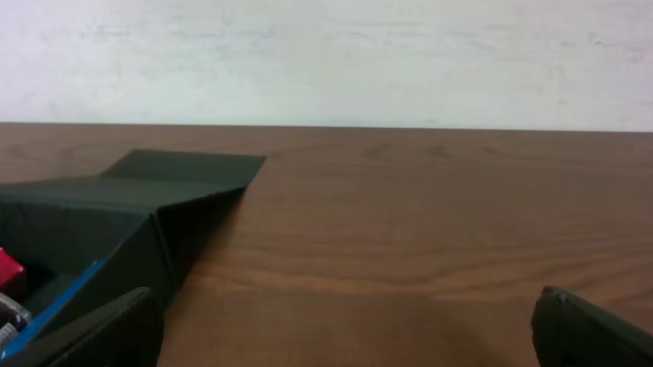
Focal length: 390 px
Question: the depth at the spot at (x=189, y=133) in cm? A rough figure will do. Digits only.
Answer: 61

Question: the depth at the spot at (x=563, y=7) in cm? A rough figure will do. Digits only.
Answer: 51

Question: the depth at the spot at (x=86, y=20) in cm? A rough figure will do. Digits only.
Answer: 59

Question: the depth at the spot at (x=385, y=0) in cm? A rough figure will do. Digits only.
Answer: 52

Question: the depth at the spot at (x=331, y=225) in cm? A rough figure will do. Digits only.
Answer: 40

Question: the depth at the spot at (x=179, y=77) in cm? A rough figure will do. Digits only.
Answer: 61

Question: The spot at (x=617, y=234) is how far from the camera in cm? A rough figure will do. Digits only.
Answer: 37

